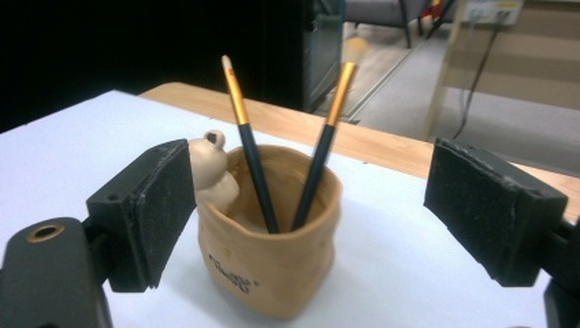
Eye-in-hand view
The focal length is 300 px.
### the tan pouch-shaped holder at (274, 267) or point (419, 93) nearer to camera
tan pouch-shaped holder at (274, 267)

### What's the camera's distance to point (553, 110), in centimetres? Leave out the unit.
184.9

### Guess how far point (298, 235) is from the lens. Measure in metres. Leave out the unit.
0.129

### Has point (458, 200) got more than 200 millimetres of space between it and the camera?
no

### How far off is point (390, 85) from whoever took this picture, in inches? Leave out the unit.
87.3

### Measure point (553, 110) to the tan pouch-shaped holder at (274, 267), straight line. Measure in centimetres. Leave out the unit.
241.3

